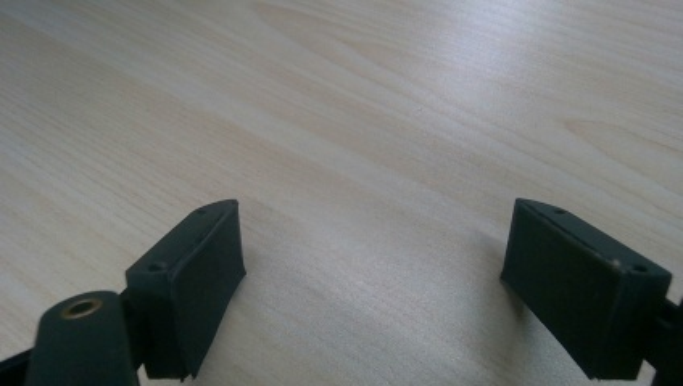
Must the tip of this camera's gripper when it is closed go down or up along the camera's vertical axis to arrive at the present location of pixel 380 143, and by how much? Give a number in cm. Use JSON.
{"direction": "up", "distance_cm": 2.4}

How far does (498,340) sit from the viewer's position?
0.09 meters

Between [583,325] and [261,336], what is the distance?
0.07 meters

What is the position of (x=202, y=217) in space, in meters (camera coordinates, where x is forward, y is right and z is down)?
(0.078, -0.031, 0.006)

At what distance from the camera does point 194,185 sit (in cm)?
11.9

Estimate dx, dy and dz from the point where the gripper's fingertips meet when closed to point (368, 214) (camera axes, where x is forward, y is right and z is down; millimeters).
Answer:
(1, 0, 0)

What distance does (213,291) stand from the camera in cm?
7.3

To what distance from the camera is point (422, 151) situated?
125 mm

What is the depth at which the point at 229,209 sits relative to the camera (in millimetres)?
83

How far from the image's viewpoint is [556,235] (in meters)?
0.07

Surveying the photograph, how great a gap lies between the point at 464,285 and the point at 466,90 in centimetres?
7.9

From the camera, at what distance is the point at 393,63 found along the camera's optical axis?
5.83 inches

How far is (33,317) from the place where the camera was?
9.8 centimetres

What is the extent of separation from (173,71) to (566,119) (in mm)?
159

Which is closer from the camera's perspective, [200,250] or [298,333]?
[200,250]

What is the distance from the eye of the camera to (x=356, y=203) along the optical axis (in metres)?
0.12

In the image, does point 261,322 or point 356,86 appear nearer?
point 261,322

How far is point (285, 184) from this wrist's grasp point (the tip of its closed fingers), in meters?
0.03

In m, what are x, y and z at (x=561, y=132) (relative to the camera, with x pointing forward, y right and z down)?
(0.129, 0.082, -0.022)

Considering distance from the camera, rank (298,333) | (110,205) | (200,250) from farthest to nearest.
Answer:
(110,205) → (298,333) → (200,250)

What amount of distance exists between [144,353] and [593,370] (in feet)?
0.26

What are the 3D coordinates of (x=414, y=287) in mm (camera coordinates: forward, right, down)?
(101, 21, 27)

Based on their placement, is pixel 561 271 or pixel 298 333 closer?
pixel 561 271

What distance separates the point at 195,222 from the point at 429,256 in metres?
0.07

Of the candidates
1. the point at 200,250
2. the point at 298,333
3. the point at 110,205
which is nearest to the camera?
the point at 200,250

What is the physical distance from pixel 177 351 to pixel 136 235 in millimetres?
62

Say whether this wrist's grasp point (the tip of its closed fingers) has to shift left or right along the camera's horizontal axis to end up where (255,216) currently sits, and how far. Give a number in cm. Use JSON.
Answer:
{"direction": "left", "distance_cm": 3.6}
